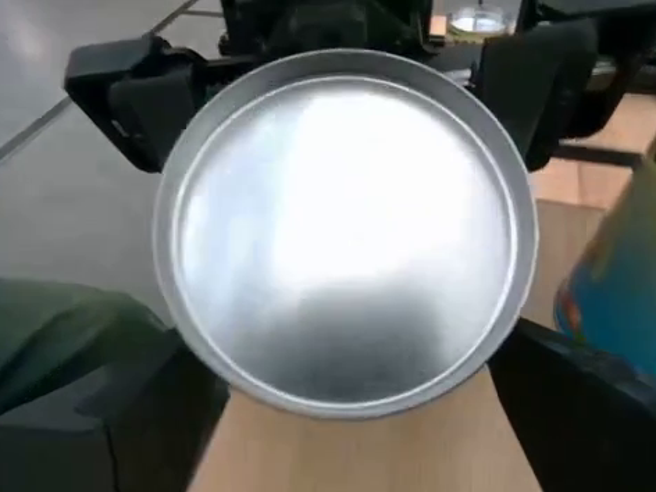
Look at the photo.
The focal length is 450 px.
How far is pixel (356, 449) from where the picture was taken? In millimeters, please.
157

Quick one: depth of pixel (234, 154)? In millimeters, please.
88

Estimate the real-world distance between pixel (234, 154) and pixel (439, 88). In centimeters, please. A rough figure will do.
4

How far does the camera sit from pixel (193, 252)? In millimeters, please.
85

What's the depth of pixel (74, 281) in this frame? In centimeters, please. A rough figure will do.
143

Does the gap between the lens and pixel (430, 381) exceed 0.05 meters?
Yes

